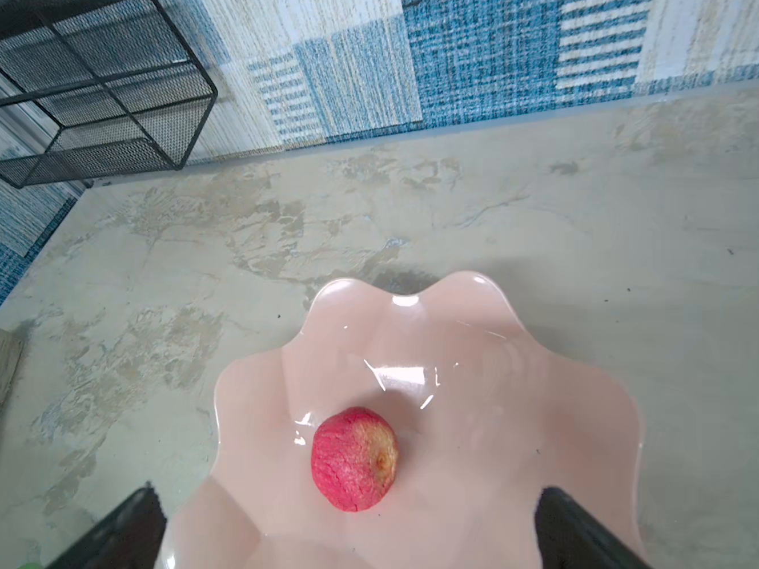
Estimate depth: the glossy pale-pink scalloped fruit bowl. No need to be exact. Say it as you would aloud.

Twenty-three centimetres

Let me know whether the red apple exceeds 2 centimetres in width.

Yes

